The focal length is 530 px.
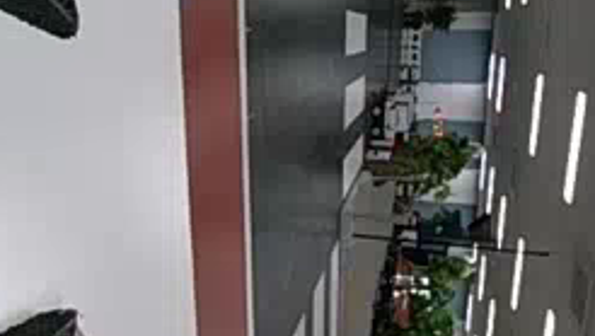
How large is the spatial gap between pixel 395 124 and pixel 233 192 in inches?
272.82

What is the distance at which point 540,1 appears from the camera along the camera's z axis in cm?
860.9

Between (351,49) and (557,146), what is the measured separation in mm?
3012

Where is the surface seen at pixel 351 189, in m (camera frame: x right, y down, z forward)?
(0.780, 0.316, 7.564)

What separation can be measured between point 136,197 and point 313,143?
4681mm

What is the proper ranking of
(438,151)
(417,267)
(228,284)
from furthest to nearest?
(417,267)
(438,151)
(228,284)

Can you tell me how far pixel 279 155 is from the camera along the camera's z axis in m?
4.085

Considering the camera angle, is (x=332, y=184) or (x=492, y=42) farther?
(x=492, y=42)

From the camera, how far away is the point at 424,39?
15.529 metres

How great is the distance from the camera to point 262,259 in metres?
3.817

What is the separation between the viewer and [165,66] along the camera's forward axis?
0.529 meters

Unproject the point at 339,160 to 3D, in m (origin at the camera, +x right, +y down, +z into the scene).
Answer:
(0.528, -0.088, 6.587)

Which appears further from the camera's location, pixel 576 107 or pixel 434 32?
pixel 434 32

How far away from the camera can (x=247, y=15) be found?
3254 mm

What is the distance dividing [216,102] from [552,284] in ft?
18.423

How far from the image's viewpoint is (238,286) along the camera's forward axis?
3.399m

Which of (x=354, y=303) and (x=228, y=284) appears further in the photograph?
(x=354, y=303)

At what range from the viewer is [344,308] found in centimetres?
738.4

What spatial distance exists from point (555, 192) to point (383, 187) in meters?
3.492

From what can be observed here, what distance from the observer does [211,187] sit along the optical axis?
2903 millimetres

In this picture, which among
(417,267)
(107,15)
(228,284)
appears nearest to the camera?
(107,15)

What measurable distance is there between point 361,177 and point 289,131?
412.6 centimetres

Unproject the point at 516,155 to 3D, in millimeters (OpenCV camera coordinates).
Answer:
(4122, -224, 9921)
